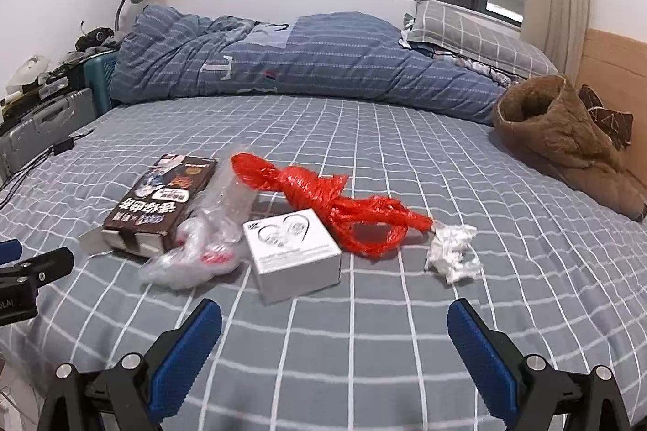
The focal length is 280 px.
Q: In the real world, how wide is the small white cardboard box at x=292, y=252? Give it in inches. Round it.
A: 3 in
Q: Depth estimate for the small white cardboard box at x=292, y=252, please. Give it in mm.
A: 227 mm
